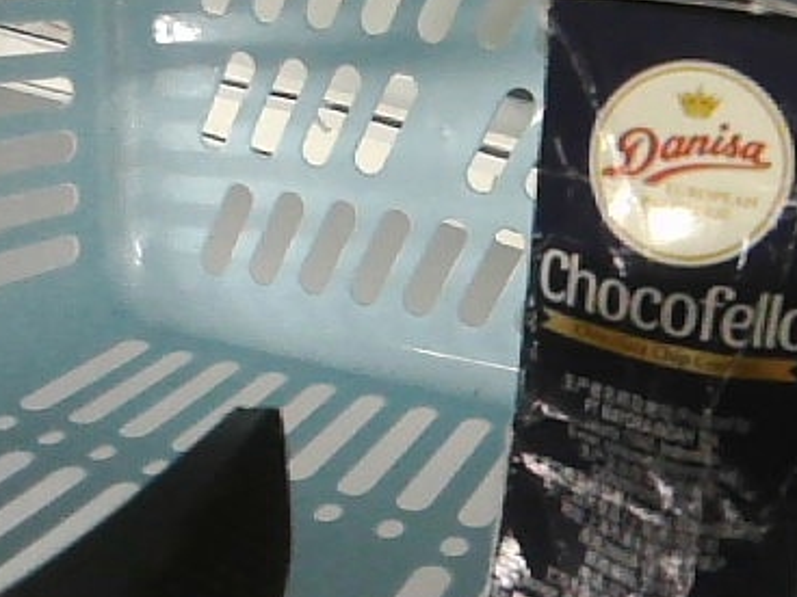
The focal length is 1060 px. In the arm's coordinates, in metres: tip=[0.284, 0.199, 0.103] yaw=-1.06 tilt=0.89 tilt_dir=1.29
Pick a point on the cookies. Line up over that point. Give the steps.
Cookies: pixel (674, 381)
Spot straight below the gripper: (598, 483)
Error right in the image ≈ 0.012 m
Error up in the image ≈ 0.012 m
Image right, in the arm's axes = (cos(yaw), sin(yaw)) = (cos(-1.06), sin(-1.06)) = (0.489, -0.872)
Image up, in the arm's axes = (-sin(yaw), cos(yaw)) = (0.872, 0.489)
Move = error right × image right + error up × image up = 0.012 × (0.489, -0.872) + 0.012 × (0.872, 0.489) = (0.016, -0.005) m
Target = tip + move = (0.284, 0.199) + (0.016, -0.005) = (0.300, 0.194) m
Length of the move = √(0.016² + (-0.005)²) = 0.017 m
Lined up before moving (within 0.02 m)? 0.017 < 0.02, so yes
